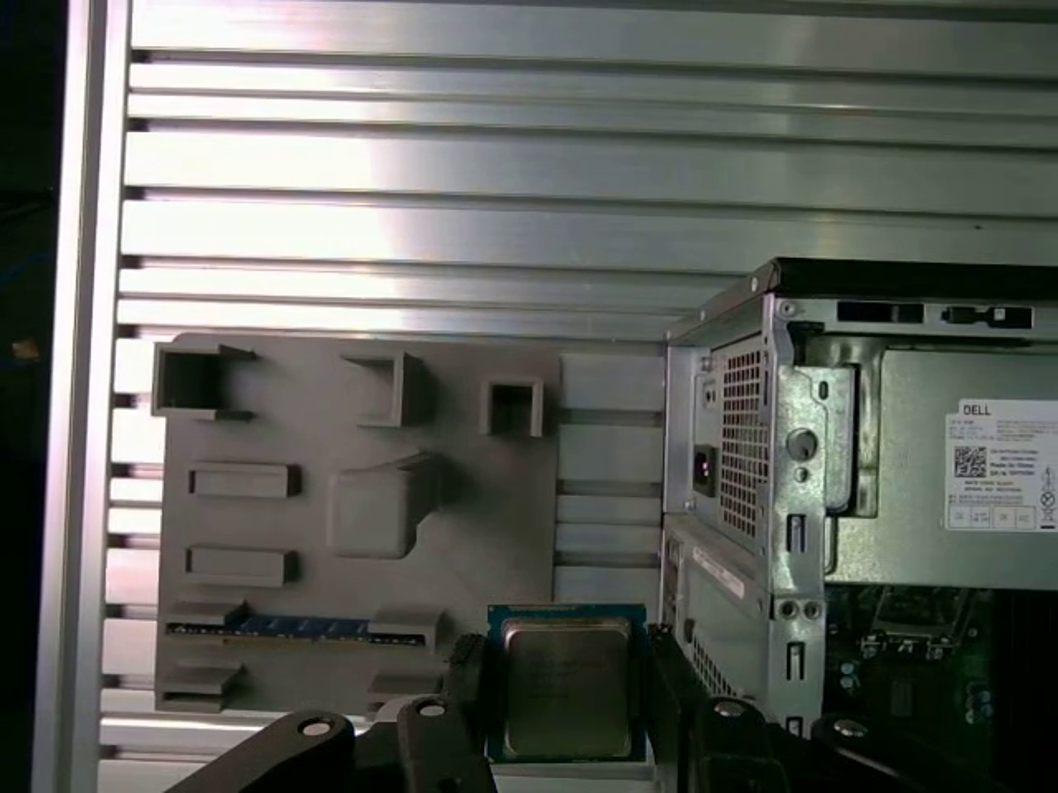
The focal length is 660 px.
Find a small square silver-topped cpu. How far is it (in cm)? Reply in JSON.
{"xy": [567, 664], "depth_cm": 14.7}
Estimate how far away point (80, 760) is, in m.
0.367
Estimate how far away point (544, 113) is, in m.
0.372
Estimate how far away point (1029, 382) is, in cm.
20.8
